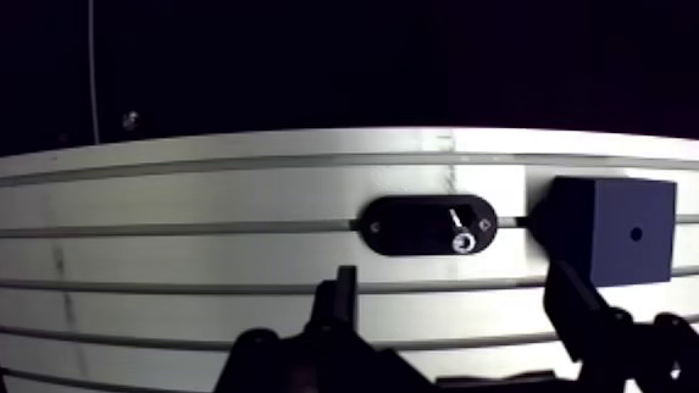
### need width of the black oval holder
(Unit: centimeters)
4.5 cm.

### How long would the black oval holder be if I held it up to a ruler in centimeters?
10.8 cm.

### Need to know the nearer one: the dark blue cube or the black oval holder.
The dark blue cube.

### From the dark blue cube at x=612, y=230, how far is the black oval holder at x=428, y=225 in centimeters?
13.5 cm.

